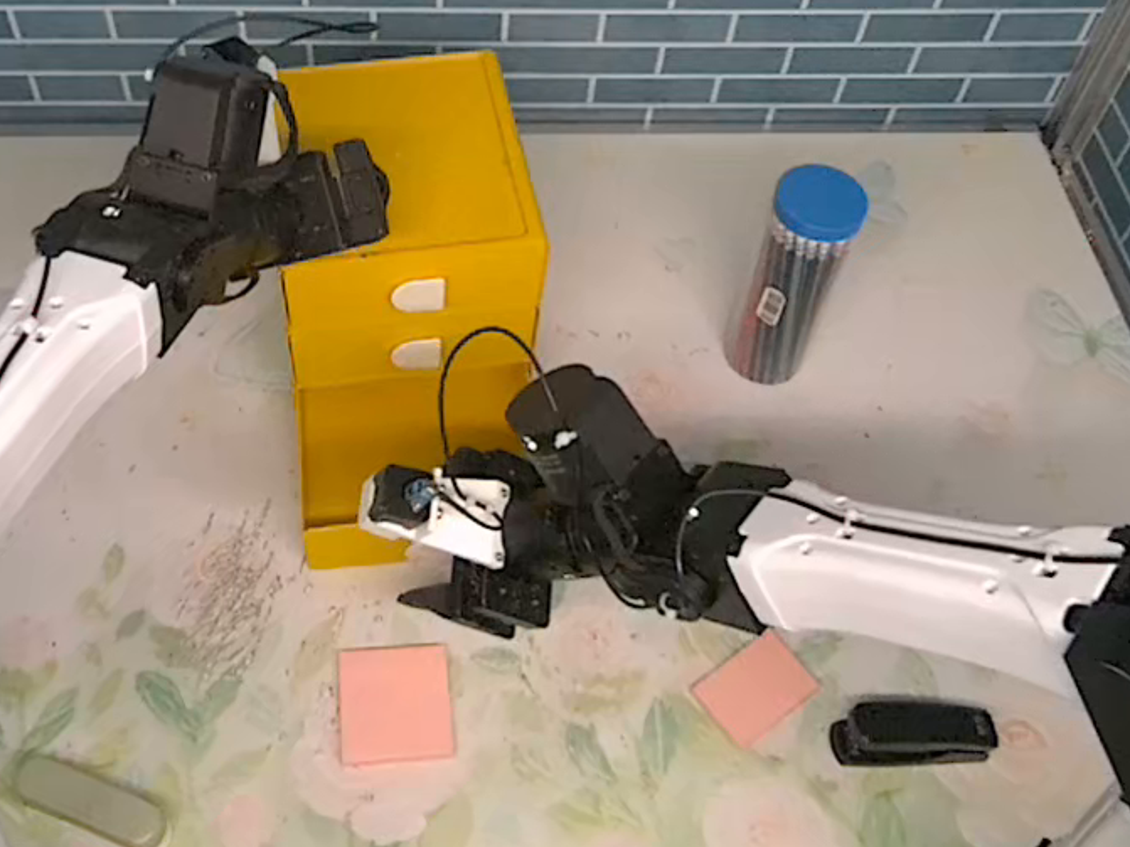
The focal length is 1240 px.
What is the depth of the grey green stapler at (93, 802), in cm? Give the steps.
Physical size: about 11.0 cm
Opposite edges: (18, 773), (168, 830)
Size in the image = sqrt((168 - 18)^2 + (830 - 773)^2) = 160 px
Distance = focal length * physical size / size in the image = 1240 * 11.0 / 160 = 85.2 cm
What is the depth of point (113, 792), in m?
0.81
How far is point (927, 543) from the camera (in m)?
0.56
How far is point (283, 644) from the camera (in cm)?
91.1
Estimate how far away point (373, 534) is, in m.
0.75
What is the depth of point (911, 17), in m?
1.18
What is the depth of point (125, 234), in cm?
61.8
